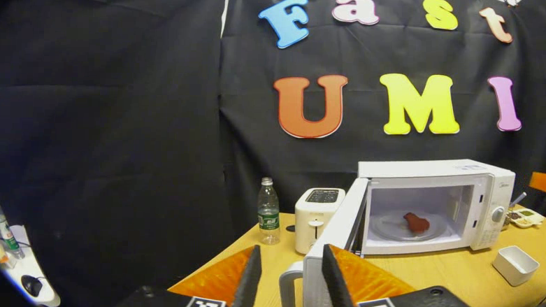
Checking: how far is the white toaster at 317,217 from the microwave at 434,205? Use cm. Round it. 41
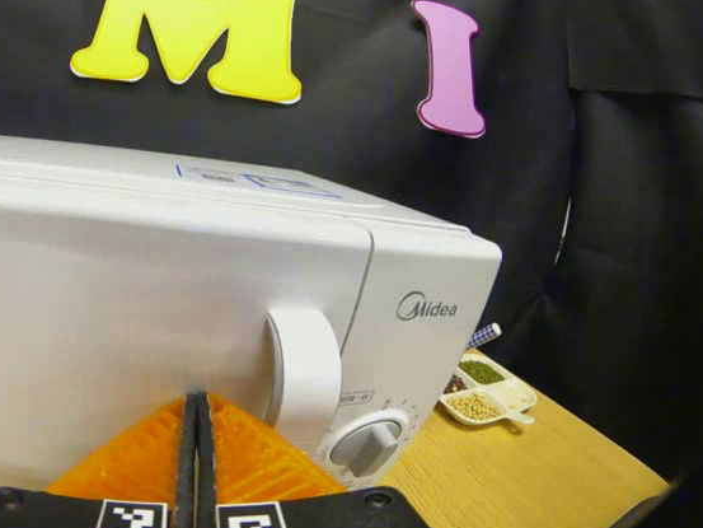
Checking: how far is the white microwave at 34,314 from the white handle at 301,378? Use cm. Round it. 9
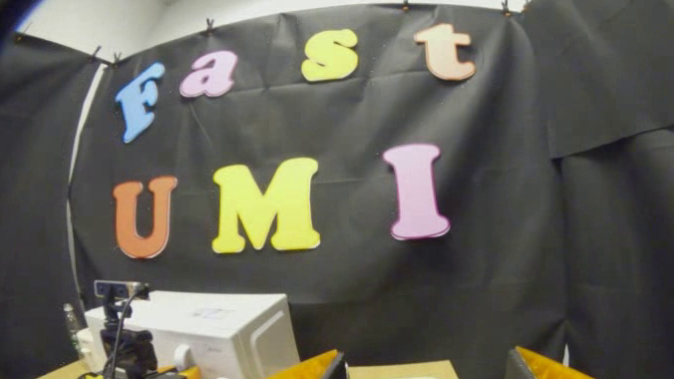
Checking: how far is the point at 184,143 from the point at 350,191? Use cm. Round it. 64
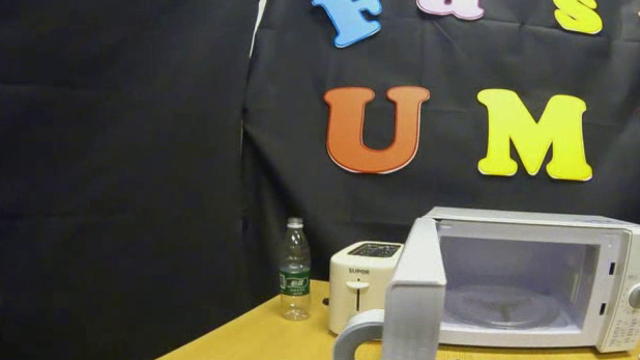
Checking: how far is the white toaster at 362,270 from the white microwave at 622,258? Use cm. Round it. 41
